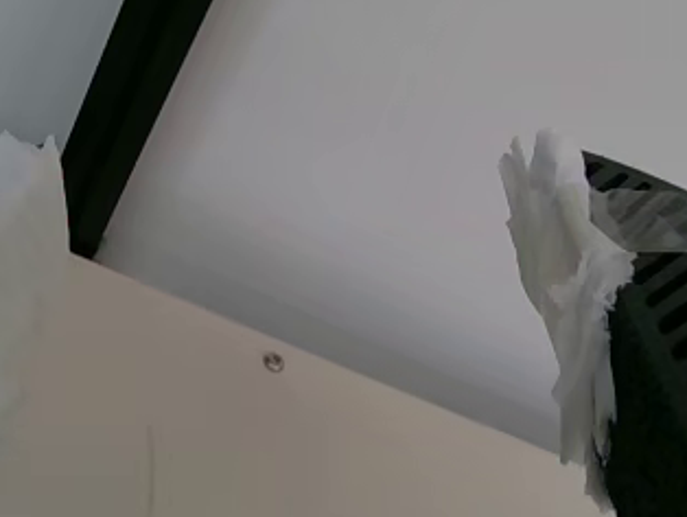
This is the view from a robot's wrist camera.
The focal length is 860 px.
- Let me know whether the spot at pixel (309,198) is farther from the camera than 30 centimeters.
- Yes.
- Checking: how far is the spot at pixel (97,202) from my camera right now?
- Roughly 51.9 centimeters.
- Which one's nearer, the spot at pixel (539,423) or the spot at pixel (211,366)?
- The spot at pixel (211,366), it seems.
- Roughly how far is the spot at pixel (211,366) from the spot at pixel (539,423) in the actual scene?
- Straight line: 28.7 centimeters.
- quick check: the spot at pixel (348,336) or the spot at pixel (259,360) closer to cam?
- The spot at pixel (259,360) is nearer the lens.
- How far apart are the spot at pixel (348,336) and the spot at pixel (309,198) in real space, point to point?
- roughly 12.5 centimeters
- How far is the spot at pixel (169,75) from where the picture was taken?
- 46.6 centimeters or so.
